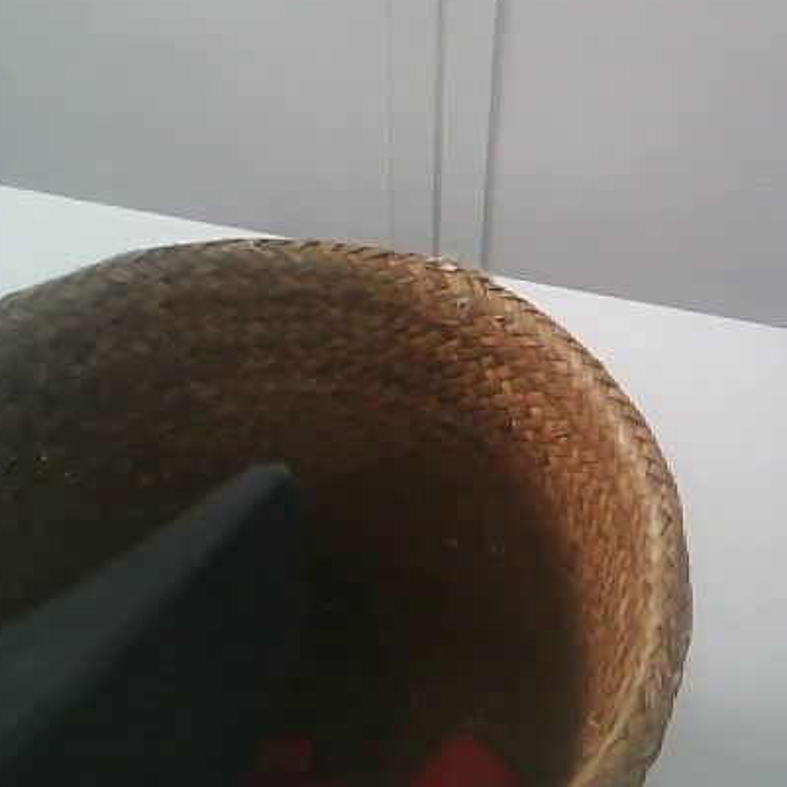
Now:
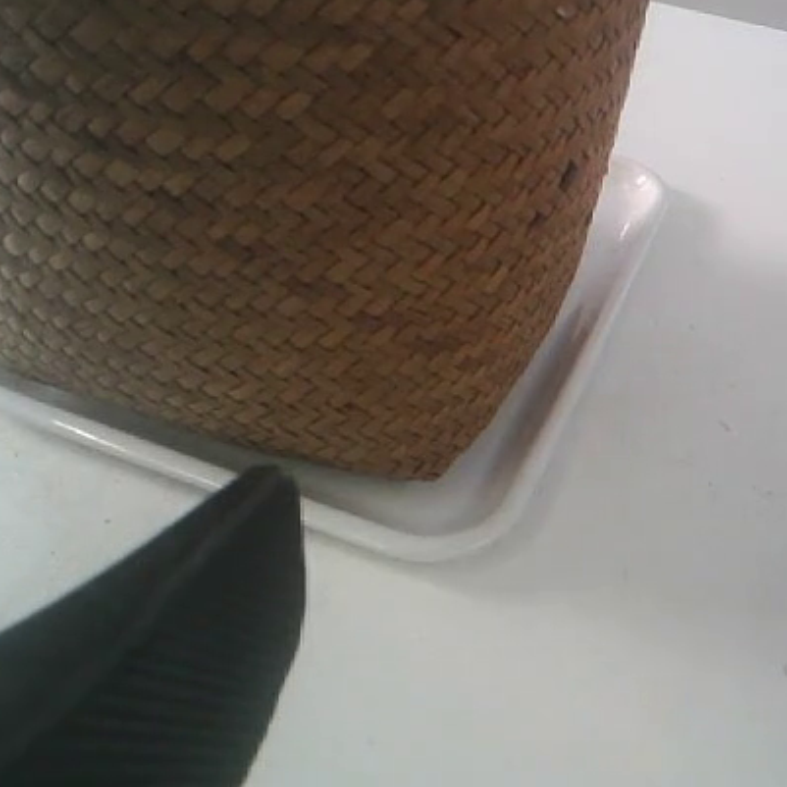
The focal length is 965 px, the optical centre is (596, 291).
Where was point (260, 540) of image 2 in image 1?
on the gripper
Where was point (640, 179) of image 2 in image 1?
hidden
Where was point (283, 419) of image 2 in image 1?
out of view
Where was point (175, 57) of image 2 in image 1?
out of view
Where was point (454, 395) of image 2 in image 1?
out of view
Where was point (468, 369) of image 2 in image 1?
out of view
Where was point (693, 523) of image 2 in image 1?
out of view
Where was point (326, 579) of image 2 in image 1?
out of view
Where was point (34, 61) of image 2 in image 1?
out of view
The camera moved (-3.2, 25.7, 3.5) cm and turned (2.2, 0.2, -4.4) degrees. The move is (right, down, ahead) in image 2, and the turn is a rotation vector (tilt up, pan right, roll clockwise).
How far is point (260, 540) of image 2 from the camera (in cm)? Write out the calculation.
In image 1: it moves with the camera, so can't triangulate
Estimated depth ≈ 10.1 cm
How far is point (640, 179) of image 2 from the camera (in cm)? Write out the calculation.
In image 1: hidden, so can't triangulate
Estimated depth ≈ 50.0 cm
